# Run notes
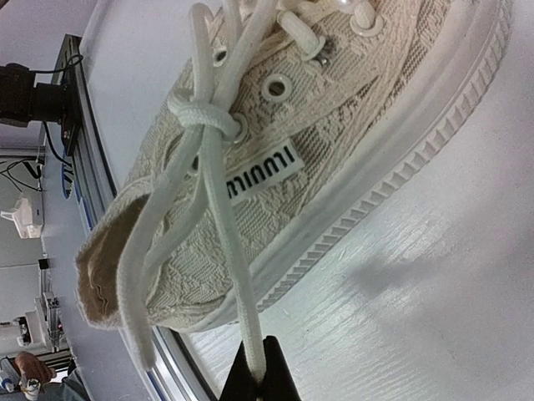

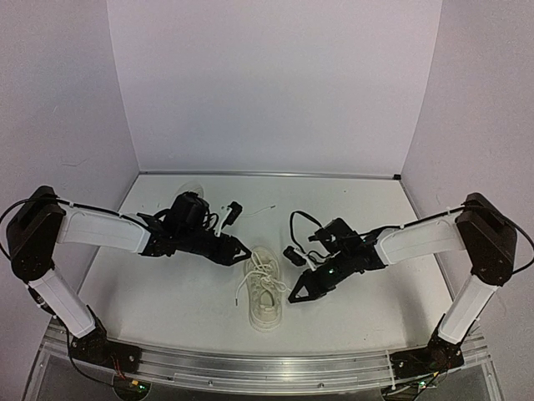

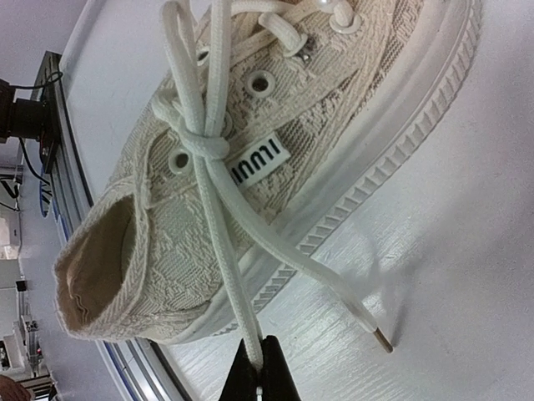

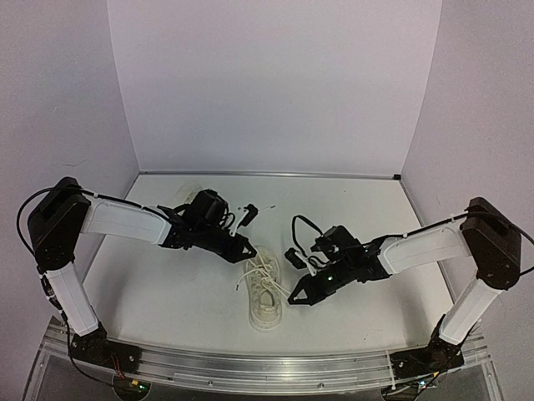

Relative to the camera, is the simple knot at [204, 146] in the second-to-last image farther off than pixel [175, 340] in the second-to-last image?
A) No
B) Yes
A

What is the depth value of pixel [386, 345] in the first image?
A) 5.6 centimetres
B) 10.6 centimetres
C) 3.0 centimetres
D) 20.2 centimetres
B

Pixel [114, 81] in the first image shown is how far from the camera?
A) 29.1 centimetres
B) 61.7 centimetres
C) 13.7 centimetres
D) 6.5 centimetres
A

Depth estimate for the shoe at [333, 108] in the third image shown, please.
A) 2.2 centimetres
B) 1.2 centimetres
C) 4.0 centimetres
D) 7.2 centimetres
D

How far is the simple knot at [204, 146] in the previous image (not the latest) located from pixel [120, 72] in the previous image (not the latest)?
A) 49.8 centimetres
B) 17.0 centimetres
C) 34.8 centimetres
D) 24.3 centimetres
D

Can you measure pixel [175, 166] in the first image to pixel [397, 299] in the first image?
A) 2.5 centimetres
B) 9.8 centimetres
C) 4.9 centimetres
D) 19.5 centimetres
B

